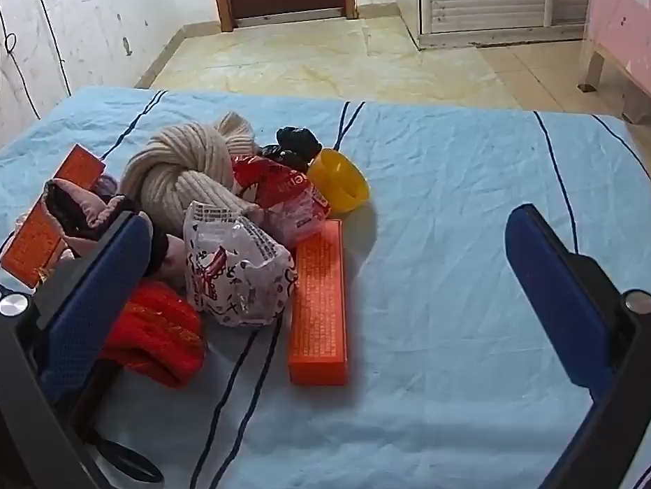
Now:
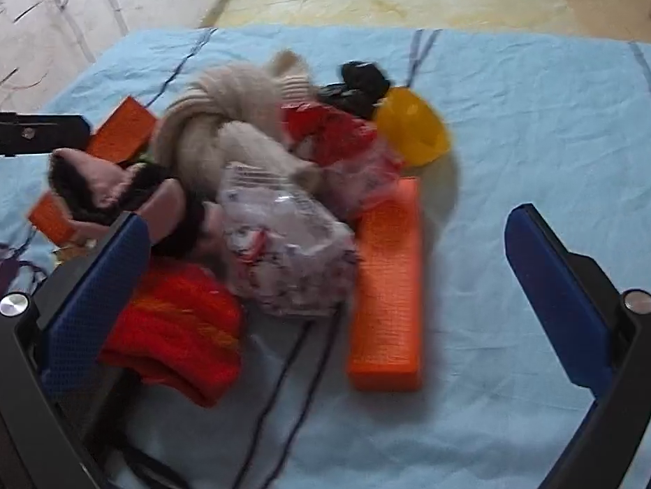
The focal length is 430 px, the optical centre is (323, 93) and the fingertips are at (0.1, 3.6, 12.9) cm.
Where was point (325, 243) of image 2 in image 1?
[272, 260]
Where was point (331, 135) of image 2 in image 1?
[272, 183]
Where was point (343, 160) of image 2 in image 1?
[281, 203]
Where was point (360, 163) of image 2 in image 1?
[295, 205]
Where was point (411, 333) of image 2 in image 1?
[338, 334]
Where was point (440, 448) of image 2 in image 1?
[368, 428]
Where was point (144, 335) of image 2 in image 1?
[125, 332]
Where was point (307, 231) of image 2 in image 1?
[257, 250]
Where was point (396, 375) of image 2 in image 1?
[328, 366]
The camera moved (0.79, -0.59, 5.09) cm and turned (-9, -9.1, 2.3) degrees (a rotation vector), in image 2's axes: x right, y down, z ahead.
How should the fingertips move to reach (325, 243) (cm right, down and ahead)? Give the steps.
Match in image 1: (272, 260)
Lens distortion: too large to triangulate
Depth ≈ 14.4 cm
Right of the camera ≈ 0.1 cm
Down from the camera ≈ 5.2 cm
Offset = (right, down, depth) - fingertips = (0.1, 5.2, 14.4) - (0.1, 3.6, 12.9) = (0.0, 1.6, 1.5) cm
Between the fingers? no
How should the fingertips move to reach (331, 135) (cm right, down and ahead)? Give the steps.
Match in image 1: (272, 183)
Lens distortion: too large to triangulate
Depth ≈ 18.9 cm
Right of the camera = (x - centre x) × depth / focal length = (331 - 323) × 18.9 / 430 = 0.4 cm
Down from the camera = (y - centre y) × depth / focal length = (135 - 93) × 18.9 / 430 = 1.8 cm
Offset = (right, down, depth) - fingertips = (0.4, 1.8, 18.9) - (0.1, 3.6, 12.9) = (0.3, -1.8, 6.0) cm
Between the fingers? no
